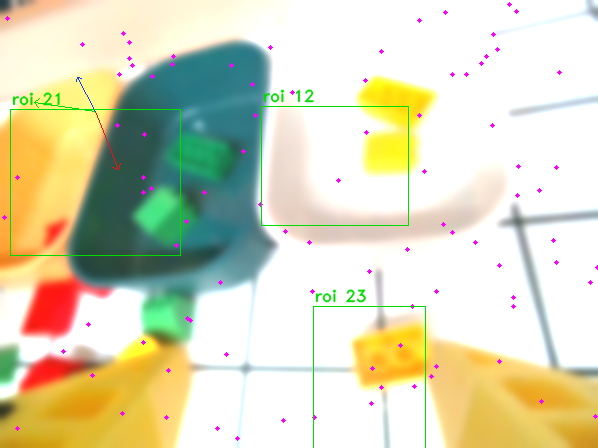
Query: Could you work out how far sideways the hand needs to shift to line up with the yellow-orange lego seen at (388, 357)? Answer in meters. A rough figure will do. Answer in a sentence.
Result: The horizontal offset in the image from the tool tip to the yellow-orange lego seen at (388, 357) is 0.05 m to the right.
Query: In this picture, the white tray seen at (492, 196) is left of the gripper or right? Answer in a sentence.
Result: The white tray seen at (492, 196) is positioned to the gripper's right.
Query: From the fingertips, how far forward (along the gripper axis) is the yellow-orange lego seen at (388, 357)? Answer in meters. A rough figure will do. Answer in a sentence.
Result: The yellow-orange lego seen at (388, 357) lies ahead of the gripper tips, along the gripper axis, by 0.10 m.
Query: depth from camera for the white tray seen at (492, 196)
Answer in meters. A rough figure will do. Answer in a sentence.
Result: From the viewpoint of this photo, the white tray seen at (492, 196) is 0.23 m away.
